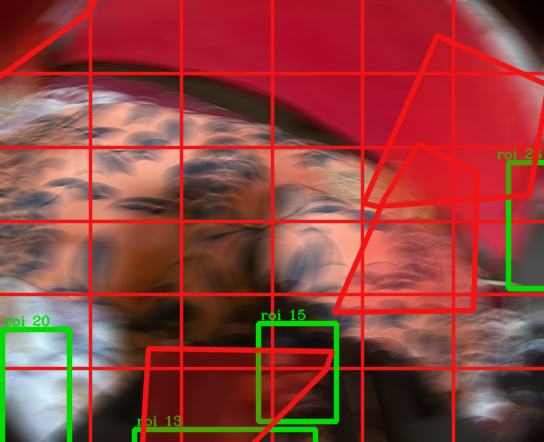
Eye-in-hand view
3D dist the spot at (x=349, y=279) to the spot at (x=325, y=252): 27 millimeters
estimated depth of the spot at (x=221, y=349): 70 millimeters
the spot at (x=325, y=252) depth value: 138 millimeters
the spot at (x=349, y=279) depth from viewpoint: 137 millimeters
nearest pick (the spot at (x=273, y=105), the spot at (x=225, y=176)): the spot at (x=225, y=176)
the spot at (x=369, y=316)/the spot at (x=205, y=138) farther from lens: the spot at (x=205, y=138)
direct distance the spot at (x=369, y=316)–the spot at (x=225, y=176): 145 millimeters
